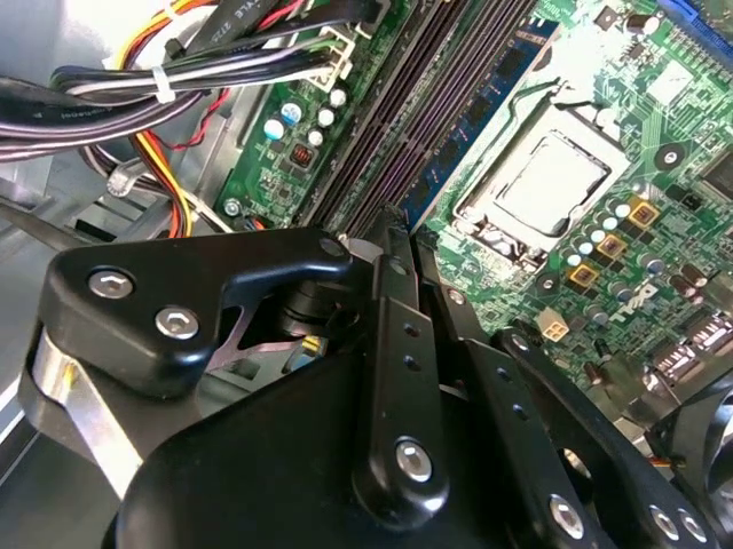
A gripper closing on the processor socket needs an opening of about 6.5 cm.
